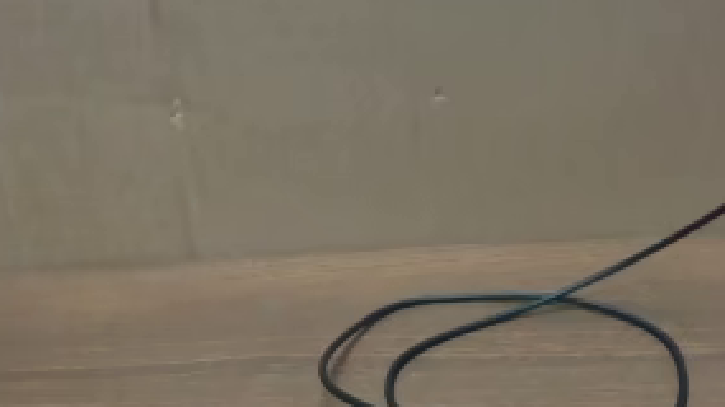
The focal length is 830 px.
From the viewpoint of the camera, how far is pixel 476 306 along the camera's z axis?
53.7 centimetres

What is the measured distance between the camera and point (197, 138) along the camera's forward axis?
2.032 ft

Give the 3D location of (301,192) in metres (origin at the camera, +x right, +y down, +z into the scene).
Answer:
(-0.047, -0.008, 0.628)

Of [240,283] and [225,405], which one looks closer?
[225,405]

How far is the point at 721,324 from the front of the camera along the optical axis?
19.44 inches

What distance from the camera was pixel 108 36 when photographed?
598mm

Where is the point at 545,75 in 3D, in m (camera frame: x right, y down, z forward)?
(0.126, -0.088, 0.590)

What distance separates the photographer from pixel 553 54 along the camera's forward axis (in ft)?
1.92

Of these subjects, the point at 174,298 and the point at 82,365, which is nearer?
the point at 82,365

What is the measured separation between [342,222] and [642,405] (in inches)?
11.04

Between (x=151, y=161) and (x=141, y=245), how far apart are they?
70 mm

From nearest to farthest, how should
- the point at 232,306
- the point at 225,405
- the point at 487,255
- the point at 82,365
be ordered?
the point at 225,405, the point at 82,365, the point at 232,306, the point at 487,255

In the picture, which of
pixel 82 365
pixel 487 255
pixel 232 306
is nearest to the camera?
pixel 82 365

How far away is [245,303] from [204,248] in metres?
0.10

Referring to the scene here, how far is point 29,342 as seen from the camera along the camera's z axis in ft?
1.77

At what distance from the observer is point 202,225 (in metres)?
0.64

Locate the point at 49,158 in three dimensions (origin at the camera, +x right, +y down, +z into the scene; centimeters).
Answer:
(-24.2, -3.4, 63.1)

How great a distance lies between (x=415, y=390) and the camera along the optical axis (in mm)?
452

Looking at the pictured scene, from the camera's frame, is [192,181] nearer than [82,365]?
No

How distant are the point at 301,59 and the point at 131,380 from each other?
25.4 centimetres

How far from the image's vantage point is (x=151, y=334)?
537 mm

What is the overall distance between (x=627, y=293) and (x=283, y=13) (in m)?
0.30

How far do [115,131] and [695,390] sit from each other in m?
0.43
